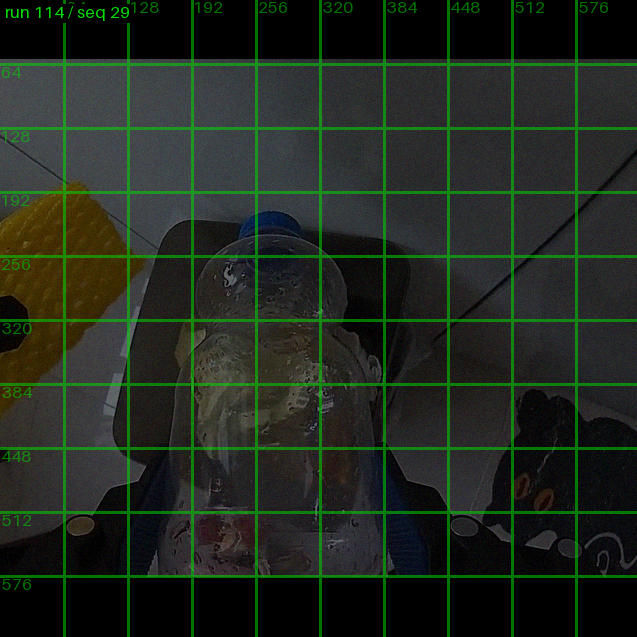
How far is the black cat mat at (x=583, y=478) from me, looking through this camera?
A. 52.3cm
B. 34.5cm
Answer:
A
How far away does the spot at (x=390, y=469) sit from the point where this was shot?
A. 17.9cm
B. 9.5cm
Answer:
B
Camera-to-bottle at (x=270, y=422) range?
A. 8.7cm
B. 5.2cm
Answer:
A
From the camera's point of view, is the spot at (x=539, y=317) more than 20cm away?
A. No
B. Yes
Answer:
B
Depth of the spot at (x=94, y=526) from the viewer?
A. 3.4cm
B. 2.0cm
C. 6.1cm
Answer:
C
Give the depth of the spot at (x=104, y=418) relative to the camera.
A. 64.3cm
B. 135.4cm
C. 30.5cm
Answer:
A
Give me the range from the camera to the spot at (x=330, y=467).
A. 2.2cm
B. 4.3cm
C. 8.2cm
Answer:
C
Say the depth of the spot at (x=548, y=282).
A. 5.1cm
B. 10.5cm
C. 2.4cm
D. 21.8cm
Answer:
D
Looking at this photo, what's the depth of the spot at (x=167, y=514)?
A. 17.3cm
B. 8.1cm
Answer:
B
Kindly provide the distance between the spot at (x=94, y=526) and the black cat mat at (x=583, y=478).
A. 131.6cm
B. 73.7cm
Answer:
B
